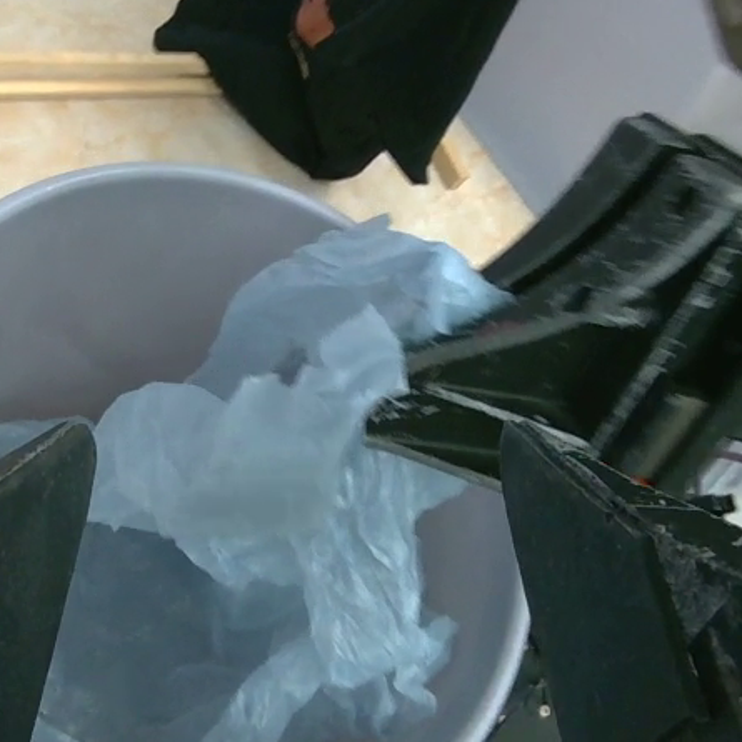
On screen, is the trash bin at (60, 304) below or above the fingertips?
In the photo, the trash bin at (60, 304) is above the fingertips.
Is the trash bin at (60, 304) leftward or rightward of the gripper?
The trash bin is positioned to the gripper's left.
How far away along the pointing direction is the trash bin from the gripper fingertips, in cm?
The forward distance from the fingertips along the approach axis to the trash bin is 12.3 cm.
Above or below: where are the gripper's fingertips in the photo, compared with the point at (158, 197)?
The gripper's fingertips appear below the point at (158, 197) in the photo.
